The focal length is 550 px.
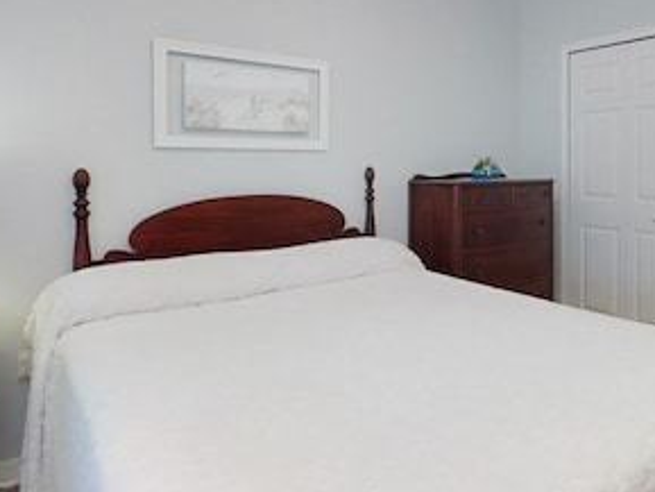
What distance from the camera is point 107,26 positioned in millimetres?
2439

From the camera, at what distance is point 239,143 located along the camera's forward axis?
2745mm

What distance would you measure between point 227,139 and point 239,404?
164cm

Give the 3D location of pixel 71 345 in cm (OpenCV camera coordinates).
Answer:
(-70, 27, 190)

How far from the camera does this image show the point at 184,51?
101 inches

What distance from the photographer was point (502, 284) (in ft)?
10.3

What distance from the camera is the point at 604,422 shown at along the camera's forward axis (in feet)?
3.51

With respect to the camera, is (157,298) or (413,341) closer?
(413,341)

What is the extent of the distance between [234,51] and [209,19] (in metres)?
0.17

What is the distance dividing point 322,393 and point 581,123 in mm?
2779

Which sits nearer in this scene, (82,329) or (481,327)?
(481,327)

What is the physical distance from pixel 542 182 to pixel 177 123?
2.07m

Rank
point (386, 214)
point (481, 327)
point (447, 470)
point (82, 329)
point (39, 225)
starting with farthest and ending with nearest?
point (386, 214) → point (39, 225) → point (82, 329) → point (481, 327) → point (447, 470)

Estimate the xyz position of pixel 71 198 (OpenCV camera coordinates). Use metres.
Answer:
(-0.96, -0.22, 2.49)

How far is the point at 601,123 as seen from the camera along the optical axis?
314cm

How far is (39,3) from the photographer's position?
233 centimetres

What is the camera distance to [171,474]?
1072 millimetres

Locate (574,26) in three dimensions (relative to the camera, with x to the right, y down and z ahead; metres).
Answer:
(1.63, -1.44, 3.21)

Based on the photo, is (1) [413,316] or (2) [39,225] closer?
(1) [413,316]

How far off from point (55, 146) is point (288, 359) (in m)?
1.44

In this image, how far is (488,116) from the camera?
11.6ft

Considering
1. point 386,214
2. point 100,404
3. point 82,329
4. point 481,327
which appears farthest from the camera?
point 386,214

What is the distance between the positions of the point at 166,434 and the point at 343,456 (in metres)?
0.36
